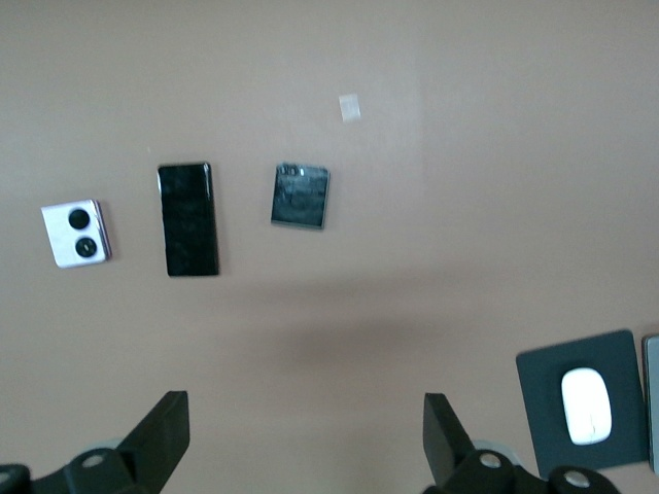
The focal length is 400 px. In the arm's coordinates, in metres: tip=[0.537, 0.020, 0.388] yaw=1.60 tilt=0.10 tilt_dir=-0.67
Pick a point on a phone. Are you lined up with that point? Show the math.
Phone: pixel (186, 182)
Where the gripper would land: (343, 250)
Error right in the picture ≈ -0.211 m
Error up in the picture ≈ 0.096 m
Picture right, in the arm's axes = (cos(yaw), sin(yaw)) = (cos(1.60), sin(1.60)) = (-0.029, 1.000)
Picture up, in the arm's axes = (-sin(yaw), cos(yaw)) = (-1.000, -0.029)
Move = error right × picture right + error up × picture up = -0.211 × (-0.029, 1.000) + 0.096 × (-1.000, -0.029) = (-0.090, -0.214) m
Target = tip + move = (0.537, 0.020) + (-0.090, -0.214) = (0.447, -0.194) m
Length of the move = √((-0.090)² + (-0.214)²) = 0.232 m
Lined up (within 0.02 m)? 0.232 ≥ 0.02, so no
